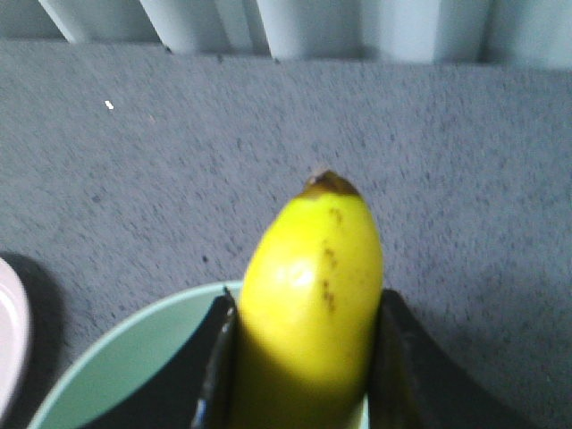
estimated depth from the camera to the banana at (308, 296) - 9 cm
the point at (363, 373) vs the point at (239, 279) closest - The point at (363, 373)
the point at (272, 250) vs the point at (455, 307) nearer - The point at (272, 250)
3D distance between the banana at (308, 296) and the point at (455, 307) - 23 cm
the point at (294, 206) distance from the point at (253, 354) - 3 cm
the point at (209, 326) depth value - 9 cm
